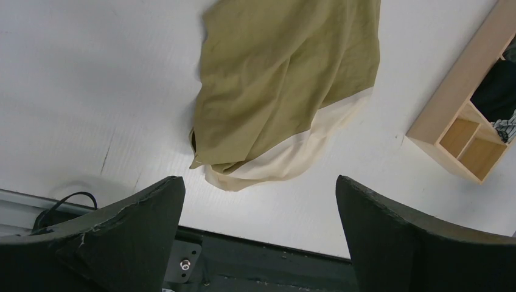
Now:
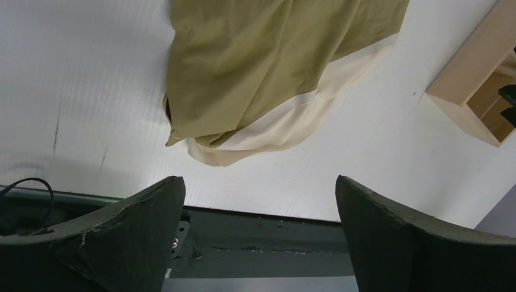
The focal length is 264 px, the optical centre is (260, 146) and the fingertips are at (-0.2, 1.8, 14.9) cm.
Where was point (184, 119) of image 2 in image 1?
[205, 147]
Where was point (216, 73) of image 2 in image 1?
[230, 115]
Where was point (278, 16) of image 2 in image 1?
[278, 74]
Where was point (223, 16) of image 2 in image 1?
[237, 74]
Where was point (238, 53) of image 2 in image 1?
[248, 100]
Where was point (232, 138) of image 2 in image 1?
[241, 167]
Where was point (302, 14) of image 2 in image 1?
[296, 73]
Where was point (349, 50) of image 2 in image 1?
[334, 100]
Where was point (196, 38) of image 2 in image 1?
[217, 89]
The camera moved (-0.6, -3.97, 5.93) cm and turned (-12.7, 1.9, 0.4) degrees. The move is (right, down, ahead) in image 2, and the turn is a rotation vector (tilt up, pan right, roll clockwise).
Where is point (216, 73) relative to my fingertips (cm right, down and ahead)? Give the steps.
Match in image 1: (230, 115)
Lens distortion: small
Corrected for the turn = (230, 115) rotated by (12.7, -1.9, -0.4) degrees = (219, 53)
Parallax in y = 53 - 73 = -20 px
Pixels from centre = 53 - 146 = -93 px
Depth = (focal length * move down - pixels from centre * move ahead) / parallax = (264 * (-3.97) - (-93) * 5.93) / (-20) = (-1048.08 - (-551.49)) / (-20) = -496.59 / (-20) = 24.8 cm
Right of the camera = (x - centre x) * depth / focal length = (216 - 260) * 24.8 / 264 = -4.1 cm
Down from the camera = (y - centre y) * depth / focal length = (73 - 146) * 24.8 / 264 = -6.9 cm
Offset = (right, down, depth) - fingertips = (-4.1, -6.9, 24.8) - (-0.2, 1.8, 14.9) = (-3.9, -8.7, 9.9) cm
If I closed now, would that point be between the fingertips? no
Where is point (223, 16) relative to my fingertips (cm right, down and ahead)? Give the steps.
Match in image 1: (237, 74)
Lens distortion: small
Corrected for the turn = (237, 74) rotated by (12.7, -1.9, -0.4) degrees = (225, 6)
Parallax in y = 6 - 16 = -10 px
Pixels from centre = 6 - 146 = -140 px
Depth = (focal length * move down - pixels from centre * move ahead) / parallax = (264 * (-3.97) - (-140) * 5.93) / (-10) = (-1048.08 - (-830.2)) / (-10) = -217.88 / (-10) = 21.8 cm
Right of the camera = (x - centre x) * depth / focal length = (223 - 260) * 21.8 / 264 = -3.1 cm
Down from the camera = (y - centre y) * depth / focal length = (16 - 146) * 21.8 / 264 = -10.7 cm
Offset = (right, down, depth) - fingertips = (-3.1, -10.7, 21.8) - (-0.2, 1.8, 14.9) = (-2.9, -12.5, 6.9) cm
If I closed now, would that point be between the fingertips? no
